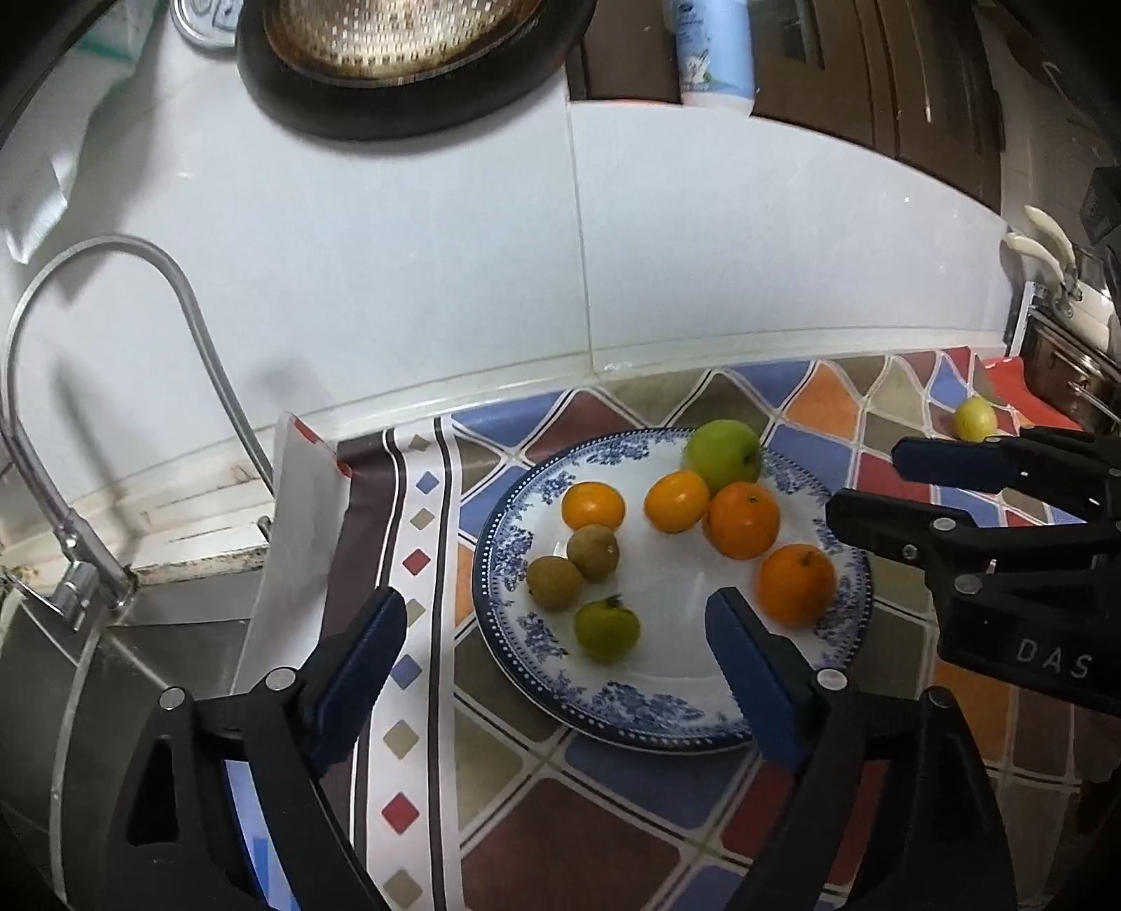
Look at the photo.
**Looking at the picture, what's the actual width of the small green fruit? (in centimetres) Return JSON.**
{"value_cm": 2.8}

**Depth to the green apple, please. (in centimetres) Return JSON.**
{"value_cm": 23.2}

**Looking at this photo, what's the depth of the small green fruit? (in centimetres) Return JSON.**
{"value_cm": 17.4}

